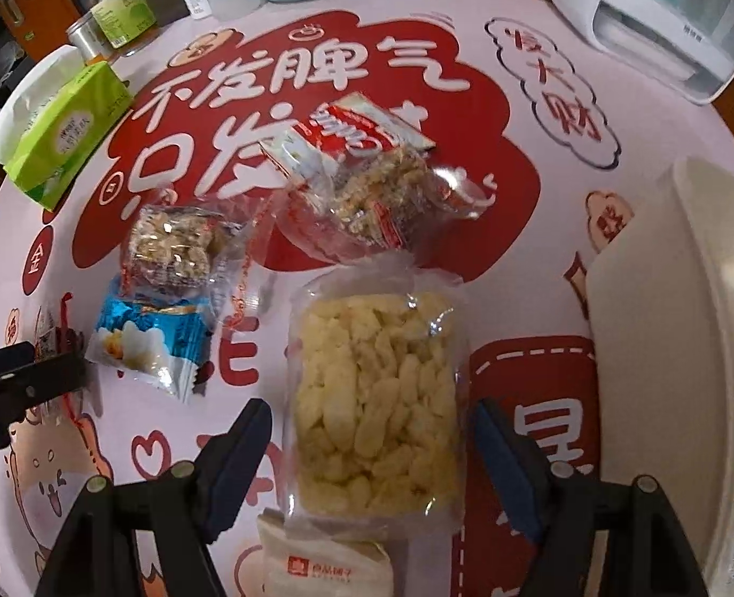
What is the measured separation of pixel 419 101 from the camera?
182 millimetres

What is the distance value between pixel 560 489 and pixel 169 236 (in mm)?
165

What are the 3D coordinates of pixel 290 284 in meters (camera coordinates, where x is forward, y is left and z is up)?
(0.148, 0.035, 0.007)

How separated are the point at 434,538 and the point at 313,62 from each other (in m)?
0.308

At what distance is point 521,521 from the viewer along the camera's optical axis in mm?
55

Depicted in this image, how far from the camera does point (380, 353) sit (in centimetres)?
10.7

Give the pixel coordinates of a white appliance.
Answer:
(659, 17)

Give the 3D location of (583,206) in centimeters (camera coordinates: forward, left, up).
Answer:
(15.4, -12.5, 5.5)

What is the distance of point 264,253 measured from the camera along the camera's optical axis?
0.491ft

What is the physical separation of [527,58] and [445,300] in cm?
25.6

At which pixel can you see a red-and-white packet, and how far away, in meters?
(335, 133), 0.154 meters

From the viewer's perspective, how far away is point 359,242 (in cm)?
12.8

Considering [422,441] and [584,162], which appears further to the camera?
[584,162]

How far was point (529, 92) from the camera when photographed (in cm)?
18.5

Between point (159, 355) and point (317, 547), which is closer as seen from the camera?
point (317, 547)

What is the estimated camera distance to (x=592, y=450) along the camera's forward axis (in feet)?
0.382

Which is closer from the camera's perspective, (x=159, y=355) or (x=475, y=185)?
(x=159, y=355)

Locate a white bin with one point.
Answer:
(691,322)

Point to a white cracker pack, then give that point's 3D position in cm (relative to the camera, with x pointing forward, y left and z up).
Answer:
(328,583), at (9.5, 1.6, -11.6)

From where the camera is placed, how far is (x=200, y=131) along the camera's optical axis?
186 millimetres

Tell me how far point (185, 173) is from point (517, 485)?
0.226 metres

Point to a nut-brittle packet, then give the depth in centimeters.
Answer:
[177,246], 12.5 centimeters
